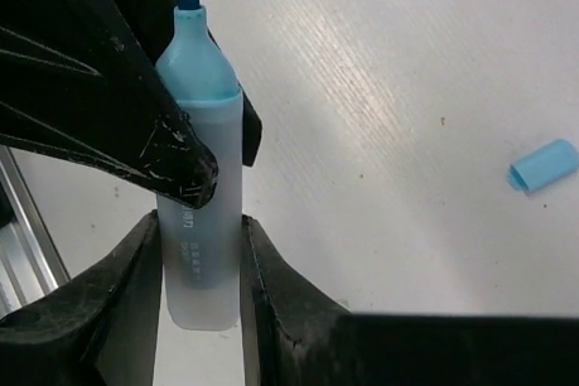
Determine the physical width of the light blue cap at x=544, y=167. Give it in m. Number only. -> 0.025
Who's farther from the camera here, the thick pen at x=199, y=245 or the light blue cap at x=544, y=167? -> light blue cap
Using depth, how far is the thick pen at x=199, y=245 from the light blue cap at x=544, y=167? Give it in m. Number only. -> 0.318
